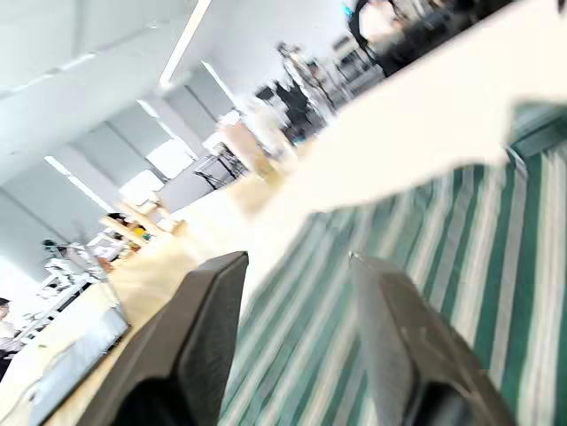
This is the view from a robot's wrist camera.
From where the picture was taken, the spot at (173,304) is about 2.6in away.
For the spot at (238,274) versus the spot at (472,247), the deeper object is the spot at (472,247).
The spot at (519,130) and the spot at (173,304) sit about 10.2in from each other.
